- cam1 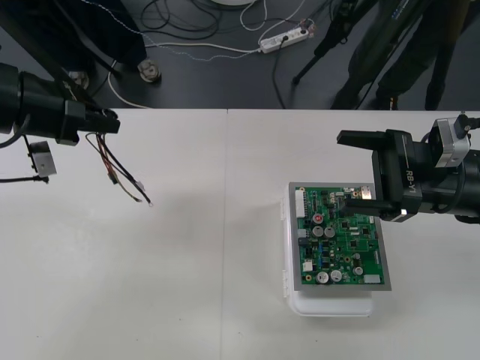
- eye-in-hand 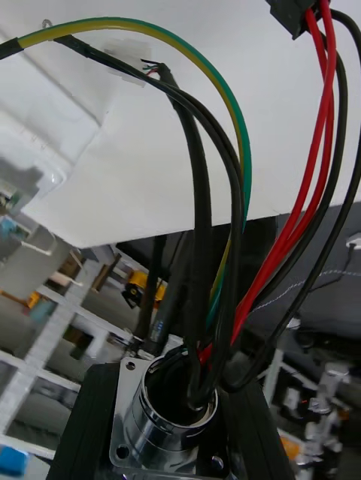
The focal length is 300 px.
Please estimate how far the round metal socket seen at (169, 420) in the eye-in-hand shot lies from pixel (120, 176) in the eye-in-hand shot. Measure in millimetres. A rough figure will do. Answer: 410 millimeters.
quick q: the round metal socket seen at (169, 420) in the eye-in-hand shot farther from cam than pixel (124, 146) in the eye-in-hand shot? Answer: Nope.
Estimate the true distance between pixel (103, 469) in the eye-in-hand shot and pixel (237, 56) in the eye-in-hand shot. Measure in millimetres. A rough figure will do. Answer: 280 millimeters.
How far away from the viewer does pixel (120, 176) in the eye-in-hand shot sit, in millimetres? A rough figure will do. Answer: 456 millimeters.
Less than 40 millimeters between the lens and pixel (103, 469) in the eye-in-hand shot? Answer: Nope.
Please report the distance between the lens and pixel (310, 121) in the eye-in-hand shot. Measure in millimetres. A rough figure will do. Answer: 266 millimeters.
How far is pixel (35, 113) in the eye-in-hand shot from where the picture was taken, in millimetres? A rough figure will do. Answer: 376 millimeters.
